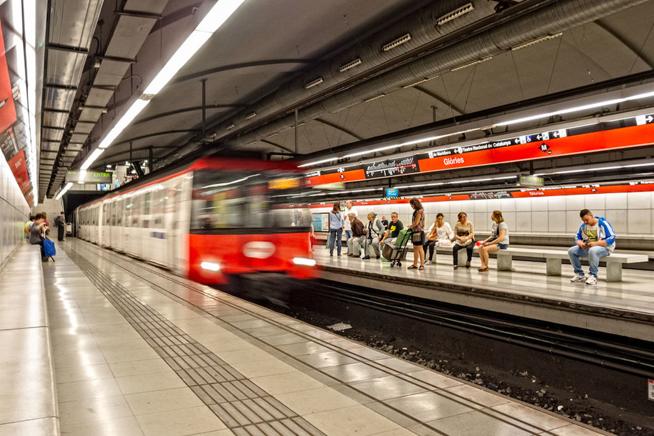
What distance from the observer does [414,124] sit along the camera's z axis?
20484mm

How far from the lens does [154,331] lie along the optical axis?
6.09 meters

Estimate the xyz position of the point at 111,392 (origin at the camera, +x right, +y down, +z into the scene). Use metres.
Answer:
(-1.69, 1.37, 3.92)

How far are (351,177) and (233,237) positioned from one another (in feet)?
36.2

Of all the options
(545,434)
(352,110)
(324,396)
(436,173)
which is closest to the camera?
(545,434)

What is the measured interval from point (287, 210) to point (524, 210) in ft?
60.0

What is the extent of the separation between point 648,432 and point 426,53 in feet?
24.4

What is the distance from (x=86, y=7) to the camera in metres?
6.53

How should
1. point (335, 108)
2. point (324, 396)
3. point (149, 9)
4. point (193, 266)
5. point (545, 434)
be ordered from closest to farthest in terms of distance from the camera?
point (545, 434)
point (324, 396)
point (149, 9)
point (193, 266)
point (335, 108)

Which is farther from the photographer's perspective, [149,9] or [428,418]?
[149,9]

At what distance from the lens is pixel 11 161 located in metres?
10.8

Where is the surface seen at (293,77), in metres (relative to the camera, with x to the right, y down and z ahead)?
(-0.97, -4.05, 14.38)

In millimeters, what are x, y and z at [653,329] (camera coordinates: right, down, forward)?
(3892, 1324, 5945)

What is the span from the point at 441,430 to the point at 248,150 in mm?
7176

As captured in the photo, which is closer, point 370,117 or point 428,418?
point 428,418

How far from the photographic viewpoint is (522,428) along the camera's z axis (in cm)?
336

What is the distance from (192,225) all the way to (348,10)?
542 centimetres

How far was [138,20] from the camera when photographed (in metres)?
7.49

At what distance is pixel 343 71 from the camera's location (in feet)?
35.6

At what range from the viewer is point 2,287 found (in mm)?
6965

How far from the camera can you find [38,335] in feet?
14.7

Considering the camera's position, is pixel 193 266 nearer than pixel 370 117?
Yes

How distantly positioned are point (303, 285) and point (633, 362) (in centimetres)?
798
